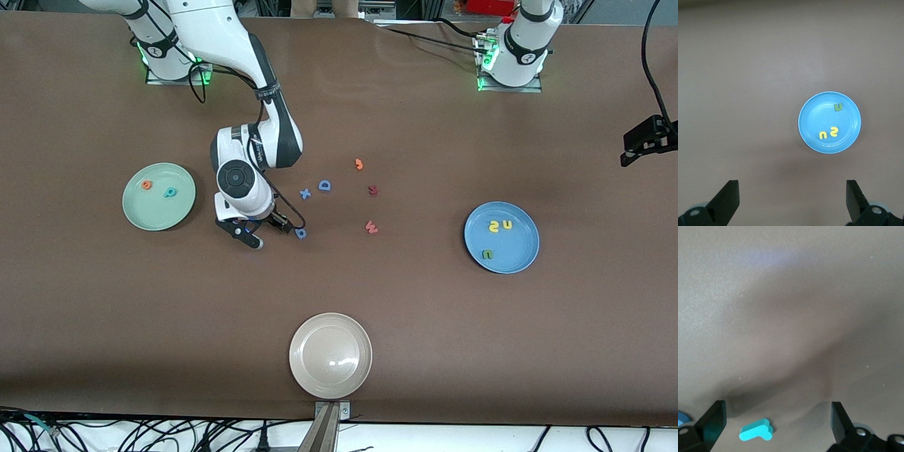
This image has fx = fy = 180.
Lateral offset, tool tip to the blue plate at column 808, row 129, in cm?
2.1 cm to the right
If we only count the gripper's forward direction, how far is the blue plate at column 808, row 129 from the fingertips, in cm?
about 42.4 cm
